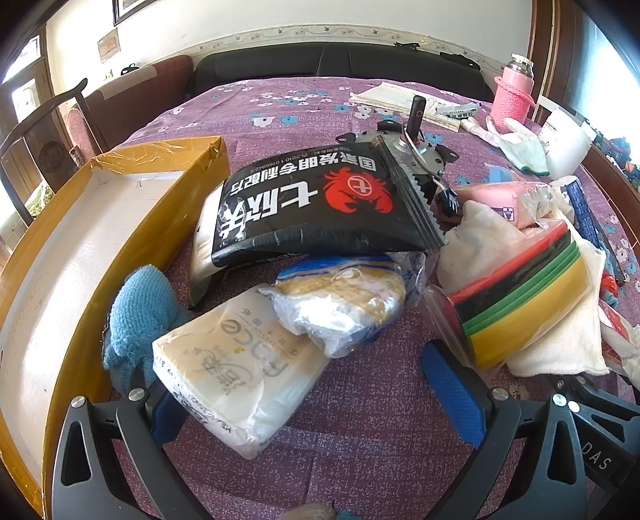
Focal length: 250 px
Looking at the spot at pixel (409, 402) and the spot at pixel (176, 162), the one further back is the spot at pixel (176, 162).
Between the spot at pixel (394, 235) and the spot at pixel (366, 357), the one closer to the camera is the spot at pixel (394, 235).
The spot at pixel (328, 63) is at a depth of 99.6 centimetres.
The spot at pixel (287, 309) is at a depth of 7.3 centimetres.
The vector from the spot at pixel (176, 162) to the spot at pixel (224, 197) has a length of 14.8 centimetres.
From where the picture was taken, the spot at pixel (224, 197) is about 10.9 centimetres away.
